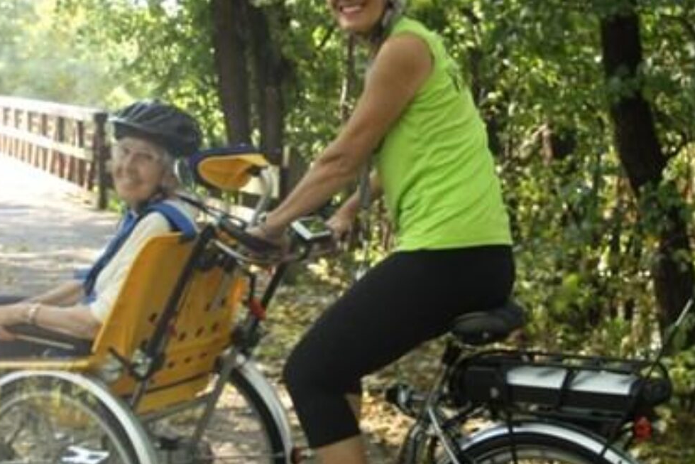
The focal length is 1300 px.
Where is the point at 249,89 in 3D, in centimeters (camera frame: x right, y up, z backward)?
(-91, 132, -1215)

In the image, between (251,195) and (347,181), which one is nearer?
(347,181)

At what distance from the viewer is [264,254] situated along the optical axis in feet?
12.6

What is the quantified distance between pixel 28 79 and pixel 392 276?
54.0m

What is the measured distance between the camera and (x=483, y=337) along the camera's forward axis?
3582 millimetres

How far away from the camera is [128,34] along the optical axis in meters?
14.8

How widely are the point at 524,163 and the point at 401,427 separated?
100 inches

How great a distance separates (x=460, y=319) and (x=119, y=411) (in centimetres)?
110

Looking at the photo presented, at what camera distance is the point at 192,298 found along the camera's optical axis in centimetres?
424

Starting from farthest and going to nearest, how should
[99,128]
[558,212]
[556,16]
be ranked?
1. [99,128]
2. [558,212]
3. [556,16]

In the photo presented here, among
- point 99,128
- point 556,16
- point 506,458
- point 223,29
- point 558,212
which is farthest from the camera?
point 99,128

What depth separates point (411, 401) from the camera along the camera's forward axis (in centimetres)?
384

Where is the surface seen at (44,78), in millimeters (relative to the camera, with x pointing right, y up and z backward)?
(-12639, 6385, -54797)

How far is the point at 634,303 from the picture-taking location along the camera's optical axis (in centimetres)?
729

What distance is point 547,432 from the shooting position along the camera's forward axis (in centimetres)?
361

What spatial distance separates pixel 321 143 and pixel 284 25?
3.63ft

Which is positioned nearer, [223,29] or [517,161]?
[517,161]

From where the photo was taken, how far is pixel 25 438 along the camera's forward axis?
168 inches

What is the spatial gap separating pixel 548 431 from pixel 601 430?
0.15m

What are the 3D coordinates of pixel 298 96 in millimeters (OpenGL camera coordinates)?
(-458, 1263, -12265)

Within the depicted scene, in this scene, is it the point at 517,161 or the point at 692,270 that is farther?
the point at 517,161

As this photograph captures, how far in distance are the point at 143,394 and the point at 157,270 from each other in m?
0.48

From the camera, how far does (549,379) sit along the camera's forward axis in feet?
11.8
